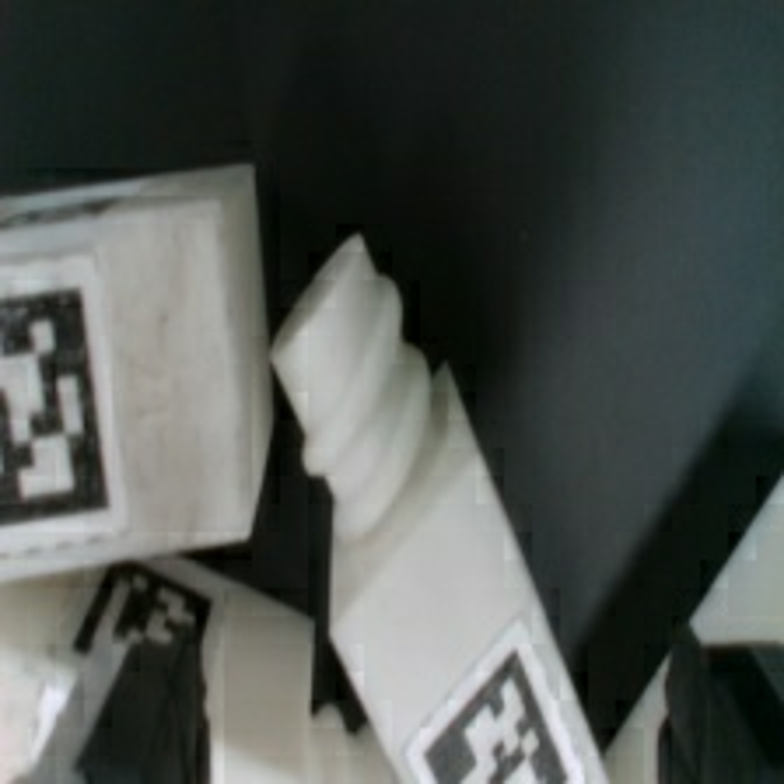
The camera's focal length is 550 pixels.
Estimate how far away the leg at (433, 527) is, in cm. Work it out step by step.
Physical size ~ 3.0 cm
Edges: (332, 567), (498, 502)
Size in pixels = sqrt((498 - 332)**2 + (567 - 502)**2) = 178 px
Depth = focal length * physical size / size in pixels = 550 * 3.0 / 178 = 9.3 cm
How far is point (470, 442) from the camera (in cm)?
9.5
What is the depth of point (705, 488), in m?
0.130
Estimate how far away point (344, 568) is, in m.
0.097
